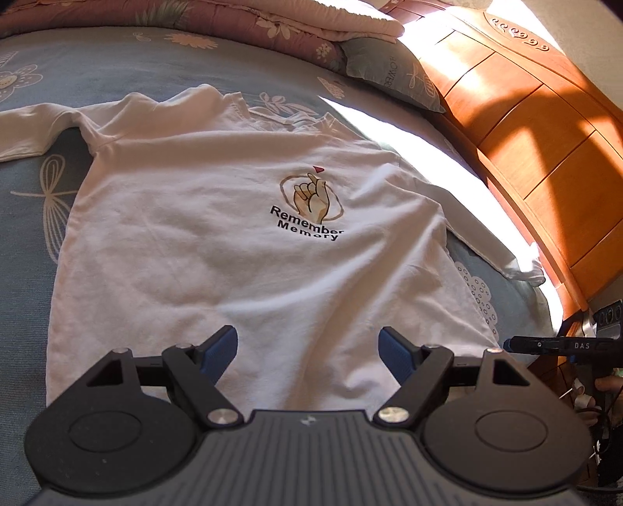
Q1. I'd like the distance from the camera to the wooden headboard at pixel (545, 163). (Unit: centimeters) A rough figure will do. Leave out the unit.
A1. 63

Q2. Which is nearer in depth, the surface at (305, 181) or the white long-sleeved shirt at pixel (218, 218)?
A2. white long-sleeved shirt at pixel (218, 218)

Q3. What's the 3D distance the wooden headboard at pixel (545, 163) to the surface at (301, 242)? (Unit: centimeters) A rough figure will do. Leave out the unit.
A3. 87

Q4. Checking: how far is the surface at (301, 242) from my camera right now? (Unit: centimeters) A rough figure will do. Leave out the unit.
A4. 27

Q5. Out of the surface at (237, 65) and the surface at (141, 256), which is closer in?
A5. surface at (141, 256)

